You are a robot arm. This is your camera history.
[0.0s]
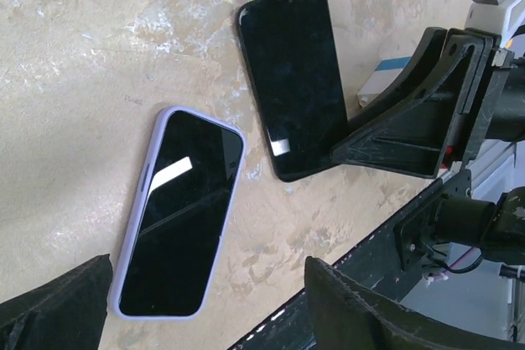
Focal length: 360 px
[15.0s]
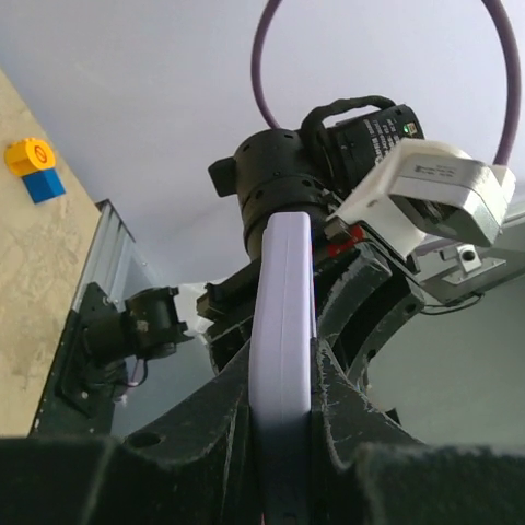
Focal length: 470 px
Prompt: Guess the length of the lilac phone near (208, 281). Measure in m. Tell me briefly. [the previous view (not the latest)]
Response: About 0.149 meters, I think.

